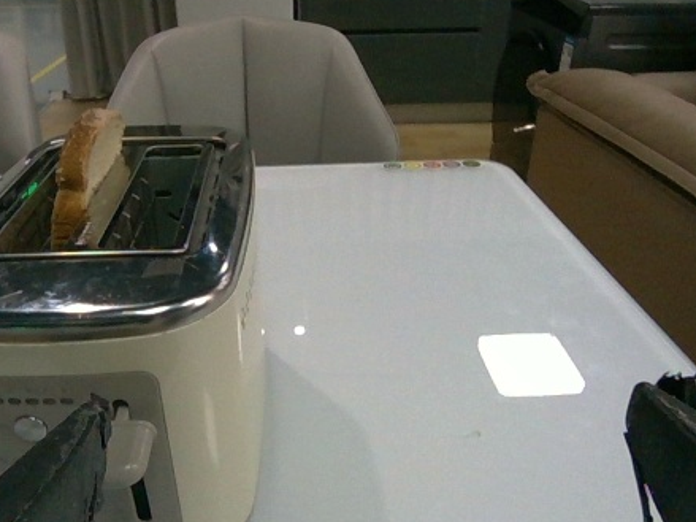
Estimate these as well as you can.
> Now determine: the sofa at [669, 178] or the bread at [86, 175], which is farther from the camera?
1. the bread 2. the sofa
2
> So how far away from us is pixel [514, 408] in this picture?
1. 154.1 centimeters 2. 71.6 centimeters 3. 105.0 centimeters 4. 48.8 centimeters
4
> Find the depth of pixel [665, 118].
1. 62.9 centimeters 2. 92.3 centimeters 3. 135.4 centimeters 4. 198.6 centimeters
3
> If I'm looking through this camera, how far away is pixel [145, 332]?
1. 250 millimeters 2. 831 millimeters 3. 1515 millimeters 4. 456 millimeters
1
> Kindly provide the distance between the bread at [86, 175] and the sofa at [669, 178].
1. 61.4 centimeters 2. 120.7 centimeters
2
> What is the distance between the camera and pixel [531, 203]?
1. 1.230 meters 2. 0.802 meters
2
